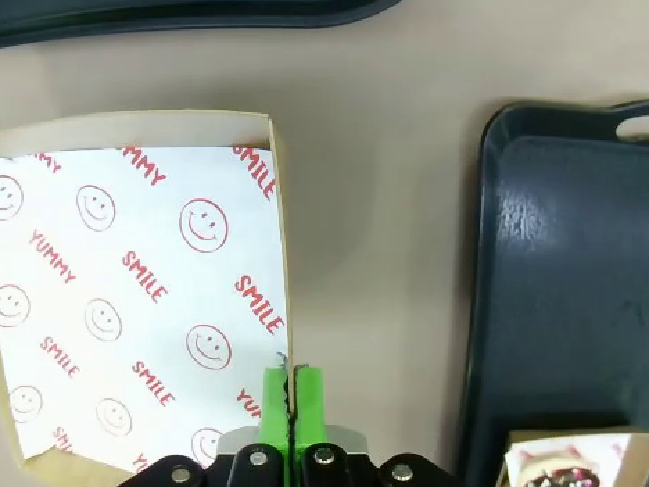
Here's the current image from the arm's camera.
What's the z-distance of pixel (542, 396) from the camera? Round it.
34 centimeters

Pixel (284, 383) to pixel (542, 396), how far? Round it.
27 centimeters

Find the depth of pixel (535, 477). Round it.
31 centimeters

Give me the depth of pixel (284, 383). Round it.
14 centimeters

i need the depth for pixel (438, 422)
Round it.
35 centimeters

From where this photo was taken, how far away is pixel (31, 108)? Round it.
33 centimeters

how far apart pixel (535, 477) and pixel (279, 63)
Round it.
34 centimeters

Q: distance between pixel (31, 108) and pixel (438, 422)? Round it.
39 centimeters

